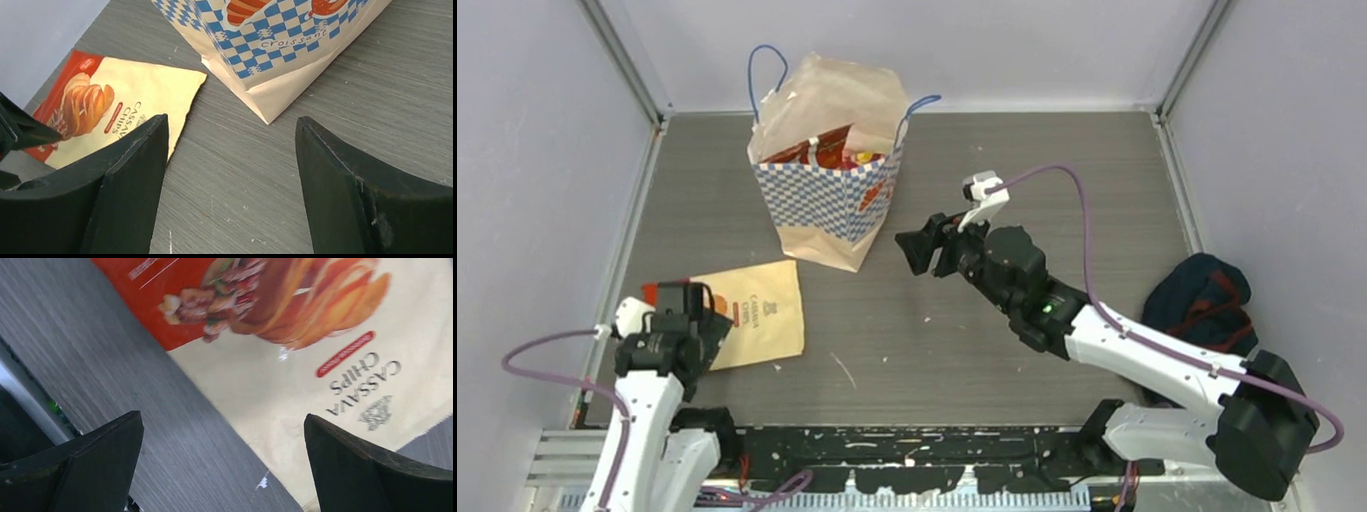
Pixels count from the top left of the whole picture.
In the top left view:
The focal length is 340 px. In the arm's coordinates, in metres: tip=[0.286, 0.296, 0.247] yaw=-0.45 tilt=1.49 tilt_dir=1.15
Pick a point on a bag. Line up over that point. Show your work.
Bag: pixel (266, 35)
Going straight down, the gripper lands at: (329, 228)
Error right in the picture ≈ -0.006 m
Error up in the picture ≈ 0.127 m
Picture right, in the arm's axes = (cos(yaw), sin(yaw)) = (cos(-0.45), sin(-0.45)) = (0.900, -0.435)
Picture up, in the arm's axes = (-sin(yaw), cos(yaw)) = (0.435, 0.900)
Move = error right * picture right + error up * picture up = -0.006 * (0.900, -0.435) + 0.127 * (0.435, 0.900) = (0.050, 0.117) m
Target = tip + move = (0.286, 0.296) + (0.050, 0.117) = (0.336, 0.413) m
Length of the move = sqrt(0.050^2 + 0.117^2) = 0.127 m
Lined up before the move (within 0.02 m)? 0.127 >= 0.02, so no
